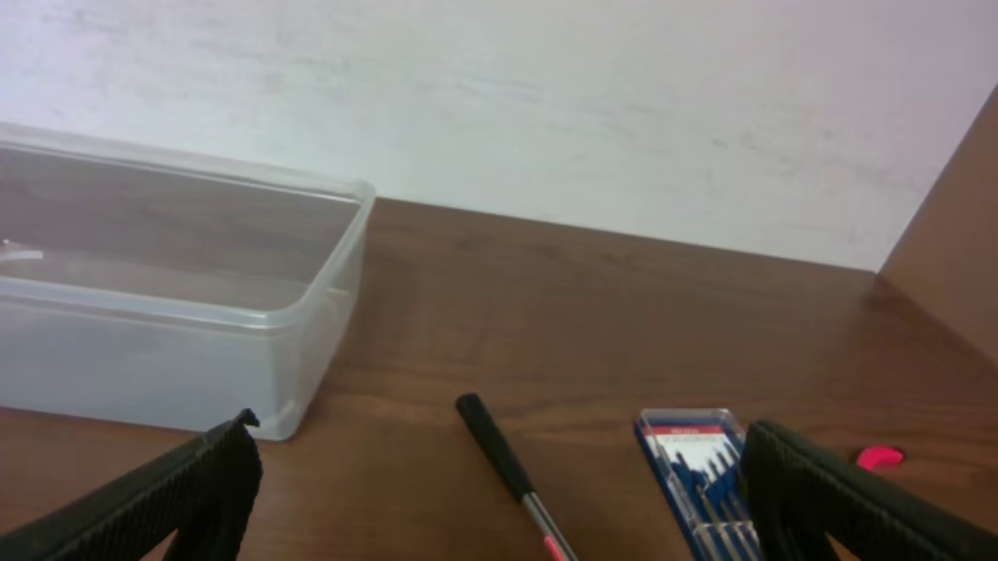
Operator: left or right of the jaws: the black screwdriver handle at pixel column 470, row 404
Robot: left
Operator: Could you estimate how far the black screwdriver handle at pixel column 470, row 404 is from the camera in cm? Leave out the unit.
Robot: 33.4
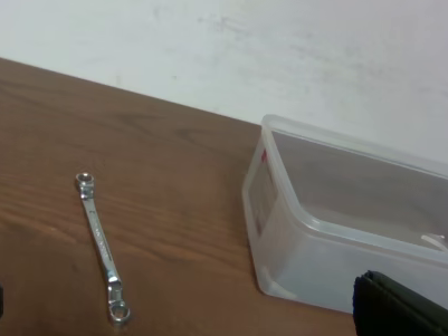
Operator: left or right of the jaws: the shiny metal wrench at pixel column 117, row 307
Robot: left
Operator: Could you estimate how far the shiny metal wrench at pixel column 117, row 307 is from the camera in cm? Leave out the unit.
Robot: 26.8
